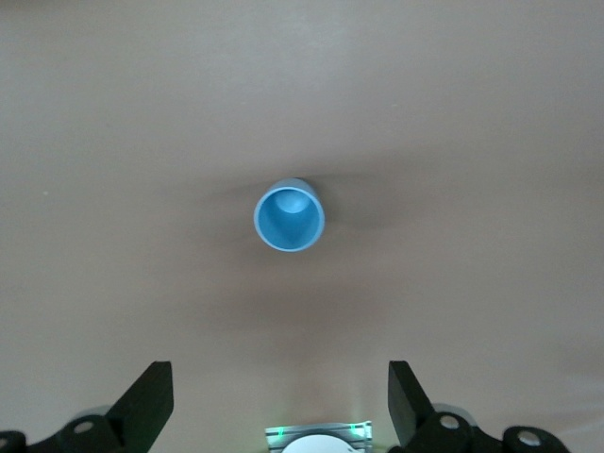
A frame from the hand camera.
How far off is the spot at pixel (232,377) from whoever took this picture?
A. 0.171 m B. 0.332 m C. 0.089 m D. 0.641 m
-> D
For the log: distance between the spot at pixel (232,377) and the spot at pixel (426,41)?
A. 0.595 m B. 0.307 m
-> A
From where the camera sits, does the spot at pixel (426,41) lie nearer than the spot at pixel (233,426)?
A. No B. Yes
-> B
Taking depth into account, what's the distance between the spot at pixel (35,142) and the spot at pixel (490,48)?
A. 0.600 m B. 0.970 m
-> A
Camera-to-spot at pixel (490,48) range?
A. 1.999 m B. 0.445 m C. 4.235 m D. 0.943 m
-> B
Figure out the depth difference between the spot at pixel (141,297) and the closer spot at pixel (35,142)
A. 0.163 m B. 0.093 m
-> B
